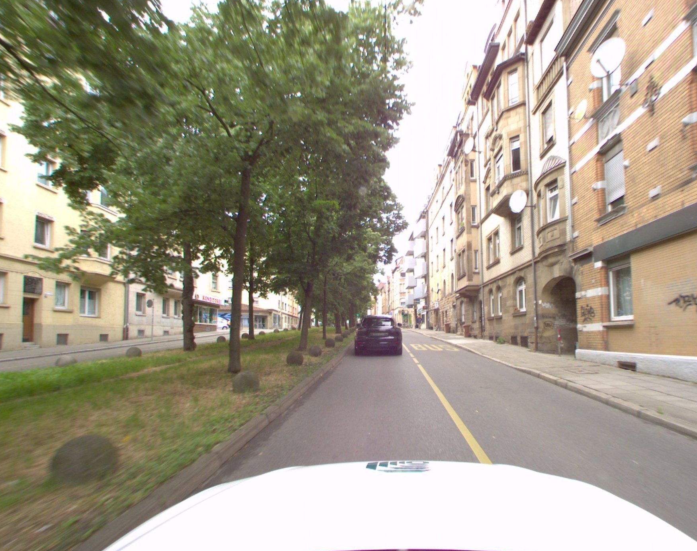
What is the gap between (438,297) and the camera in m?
43.7

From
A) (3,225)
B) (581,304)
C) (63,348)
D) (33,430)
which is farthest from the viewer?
(63,348)

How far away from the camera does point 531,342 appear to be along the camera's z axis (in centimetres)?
1615

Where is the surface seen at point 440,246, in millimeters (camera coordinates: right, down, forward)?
(10359, -3071, 42181)

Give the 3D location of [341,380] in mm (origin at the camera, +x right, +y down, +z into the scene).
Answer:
(-114, 2542, 9336)

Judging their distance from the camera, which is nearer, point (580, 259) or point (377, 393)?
point (377, 393)

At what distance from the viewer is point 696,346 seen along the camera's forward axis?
7.39 metres

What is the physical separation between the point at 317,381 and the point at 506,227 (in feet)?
48.8

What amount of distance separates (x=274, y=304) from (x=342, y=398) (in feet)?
219

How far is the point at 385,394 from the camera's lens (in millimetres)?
7499

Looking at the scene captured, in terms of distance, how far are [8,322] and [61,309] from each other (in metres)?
3.48

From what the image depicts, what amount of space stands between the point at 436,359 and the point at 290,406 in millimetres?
7870

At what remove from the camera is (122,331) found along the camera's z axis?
2886cm

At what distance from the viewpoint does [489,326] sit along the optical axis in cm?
2293

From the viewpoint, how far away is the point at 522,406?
6.18 metres

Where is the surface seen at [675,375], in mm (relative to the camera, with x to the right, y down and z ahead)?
(7362, 2173, 7686)

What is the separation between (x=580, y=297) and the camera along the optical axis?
12.2 m

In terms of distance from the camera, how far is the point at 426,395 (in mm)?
7171

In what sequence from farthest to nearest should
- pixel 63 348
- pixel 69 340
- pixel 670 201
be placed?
pixel 69 340
pixel 63 348
pixel 670 201

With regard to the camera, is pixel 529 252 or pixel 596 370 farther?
pixel 529 252

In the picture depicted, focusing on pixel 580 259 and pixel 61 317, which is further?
pixel 61 317

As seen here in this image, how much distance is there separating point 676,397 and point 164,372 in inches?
444

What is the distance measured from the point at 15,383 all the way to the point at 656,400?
1226 cm
